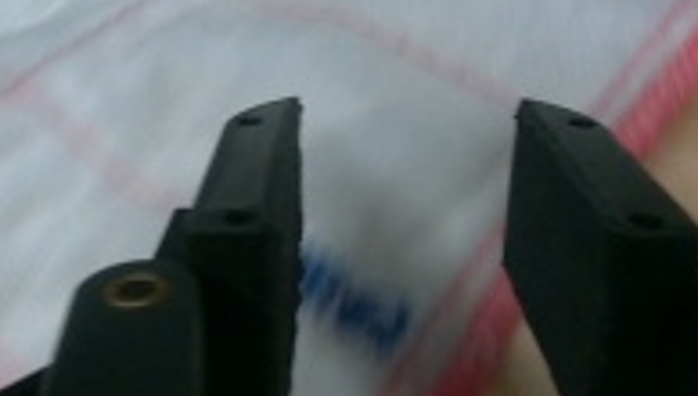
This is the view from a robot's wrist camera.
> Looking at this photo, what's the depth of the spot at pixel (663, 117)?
around 14.3 centimeters
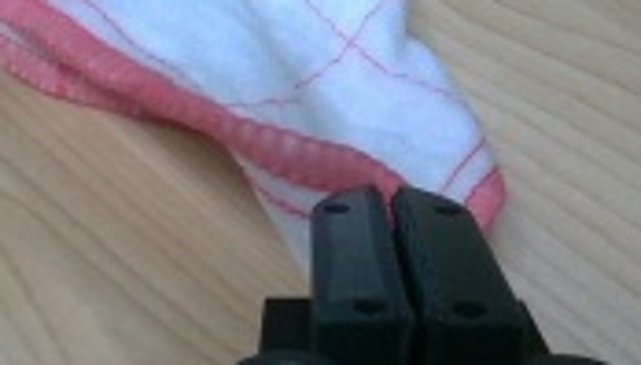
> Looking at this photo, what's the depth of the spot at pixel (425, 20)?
around 19.1 centimeters
